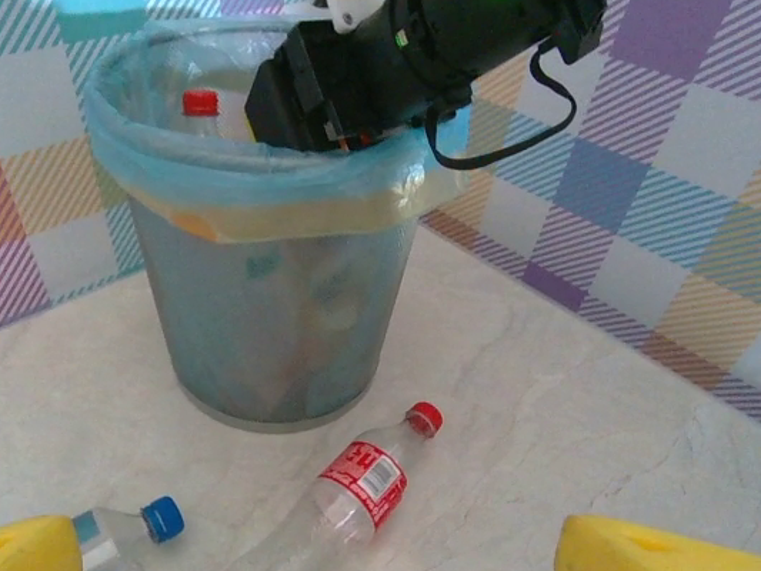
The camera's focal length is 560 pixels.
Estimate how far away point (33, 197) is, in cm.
57.4
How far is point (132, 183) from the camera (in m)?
0.340
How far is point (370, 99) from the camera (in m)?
0.301
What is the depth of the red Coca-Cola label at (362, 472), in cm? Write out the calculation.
True size ~ 5.6 cm
Opposite edges: (342, 453), (396, 505)
Size in pixels = sqrt((396 - 342)**2 + (505 - 453)**2) = 75 px
Depth = focal length * true size / size in pixels = 560 * 5.6 / 75 = 41.8 cm
